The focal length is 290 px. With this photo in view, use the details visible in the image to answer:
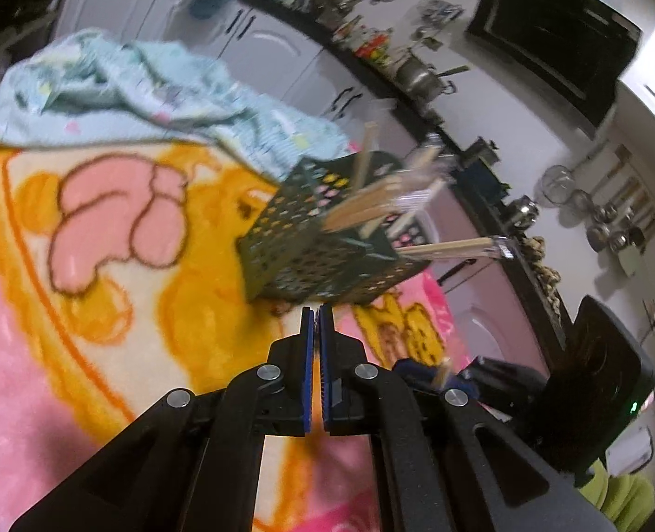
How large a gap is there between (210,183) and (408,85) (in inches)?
43.97

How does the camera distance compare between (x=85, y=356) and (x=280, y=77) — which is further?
(x=280, y=77)

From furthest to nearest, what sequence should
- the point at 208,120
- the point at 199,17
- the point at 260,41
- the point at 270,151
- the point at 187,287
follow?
1. the point at 260,41
2. the point at 199,17
3. the point at 270,151
4. the point at 208,120
5. the point at 187,287

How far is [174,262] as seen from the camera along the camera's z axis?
226 mm

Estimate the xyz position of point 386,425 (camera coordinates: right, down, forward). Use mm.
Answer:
(14, 38, 60)

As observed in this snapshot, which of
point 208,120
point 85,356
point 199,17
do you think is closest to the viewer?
point 85,356

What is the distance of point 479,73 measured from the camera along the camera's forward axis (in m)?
1.087

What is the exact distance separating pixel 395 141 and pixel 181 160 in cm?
69.2

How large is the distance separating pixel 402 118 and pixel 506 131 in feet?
2.158

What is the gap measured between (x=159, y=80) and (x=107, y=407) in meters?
0.397

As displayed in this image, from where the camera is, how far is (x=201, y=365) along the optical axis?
197 mm

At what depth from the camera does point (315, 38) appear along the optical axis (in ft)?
3.406

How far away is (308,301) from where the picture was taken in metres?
0.311

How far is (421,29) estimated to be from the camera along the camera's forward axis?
1.300 metres

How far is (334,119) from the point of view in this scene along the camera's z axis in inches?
40.05

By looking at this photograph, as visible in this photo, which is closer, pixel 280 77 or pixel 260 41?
pixel 260 41

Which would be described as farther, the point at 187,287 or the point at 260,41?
the point at 260,41

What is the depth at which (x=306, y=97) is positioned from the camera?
3.790ft

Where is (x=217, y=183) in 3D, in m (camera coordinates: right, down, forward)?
(-0.131, -0.098, 0.314)

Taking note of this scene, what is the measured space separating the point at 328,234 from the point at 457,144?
51.65 inches

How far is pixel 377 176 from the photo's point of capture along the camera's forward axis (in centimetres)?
27.2

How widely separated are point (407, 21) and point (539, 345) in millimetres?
2038

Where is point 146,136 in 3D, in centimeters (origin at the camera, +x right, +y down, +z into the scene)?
(-21.1, -15.0, 26.1)
